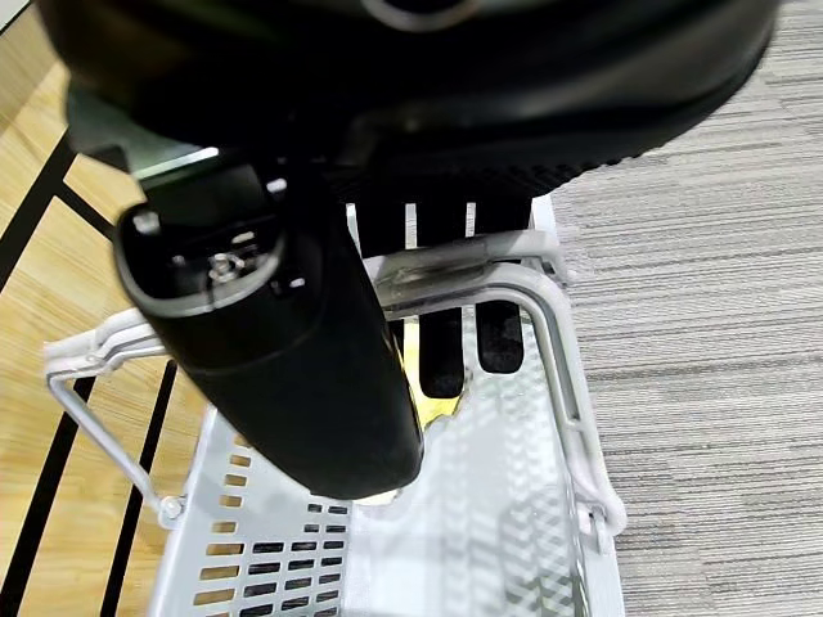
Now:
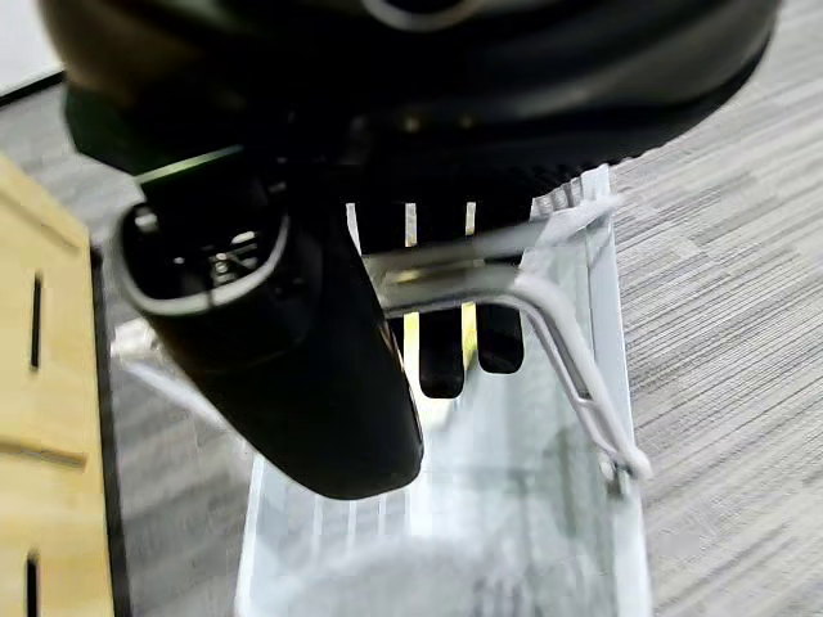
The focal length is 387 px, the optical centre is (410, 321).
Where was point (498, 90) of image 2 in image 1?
on the gripper
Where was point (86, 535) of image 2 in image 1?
hidden
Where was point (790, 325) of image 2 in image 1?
out of view
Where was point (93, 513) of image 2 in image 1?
hidden
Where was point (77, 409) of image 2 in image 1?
hidden
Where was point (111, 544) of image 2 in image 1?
hidden
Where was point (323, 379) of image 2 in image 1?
on the gripper
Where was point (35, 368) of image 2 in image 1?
hidden
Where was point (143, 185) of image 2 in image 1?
on the gripper
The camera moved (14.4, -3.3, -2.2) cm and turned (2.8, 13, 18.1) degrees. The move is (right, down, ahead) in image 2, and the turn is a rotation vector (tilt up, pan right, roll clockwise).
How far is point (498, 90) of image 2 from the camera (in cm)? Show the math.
Match in image 1: it moves with the camera, so can't triangulate
Estimated depth ≈ 4.6 cm
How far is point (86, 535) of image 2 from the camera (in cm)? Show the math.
Match in image 1: hidden, so can't triangulate
Estimated depth ≈ 54.3 cm
